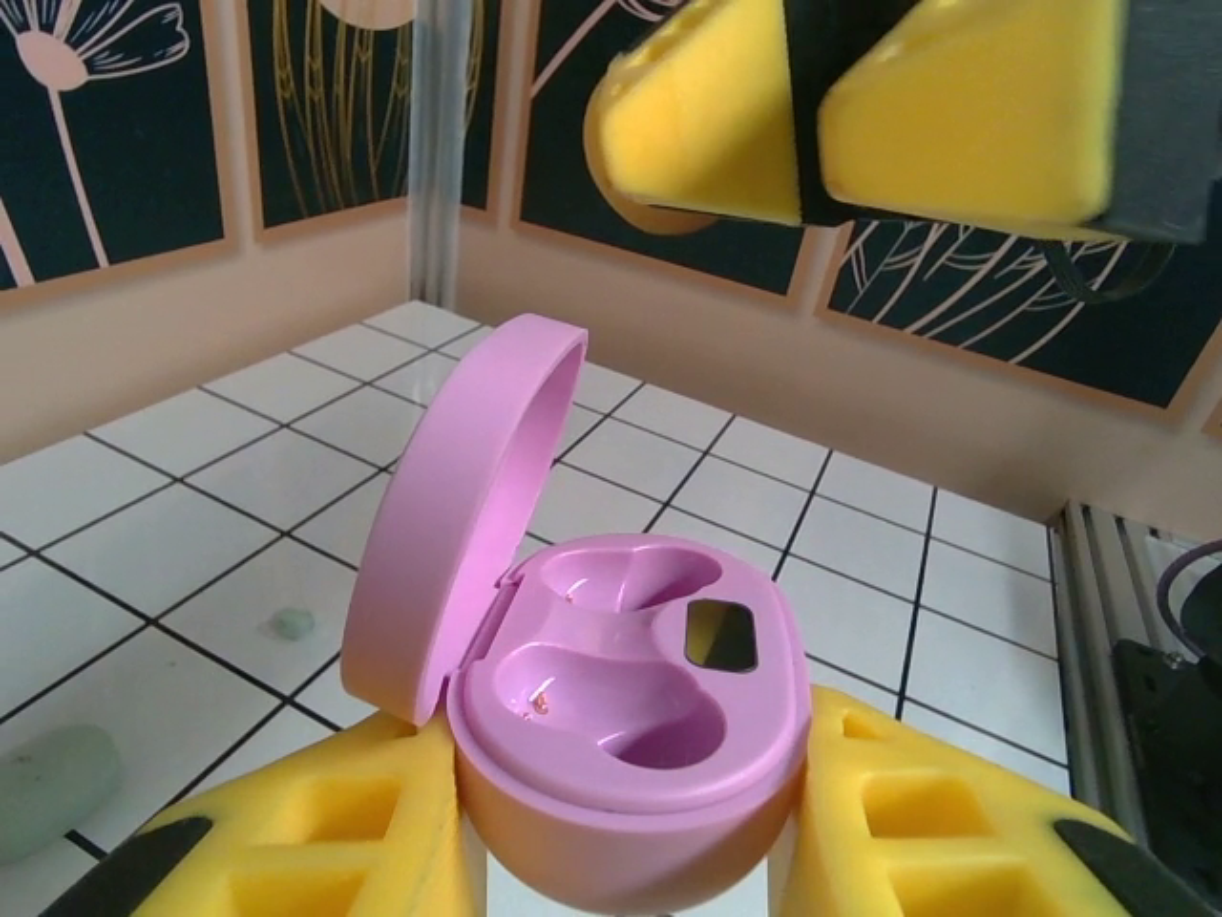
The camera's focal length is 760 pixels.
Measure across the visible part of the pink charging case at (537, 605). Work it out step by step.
Real size ~ 5.2 cm
Opposite edges: (412, 439), (741, 877)
Size in the image = sqrt((741 - 412)**2 + (877 - 439)**2) = 548 px
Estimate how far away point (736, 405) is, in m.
0.822
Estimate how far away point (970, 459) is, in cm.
74.6
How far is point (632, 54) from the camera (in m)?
0.168
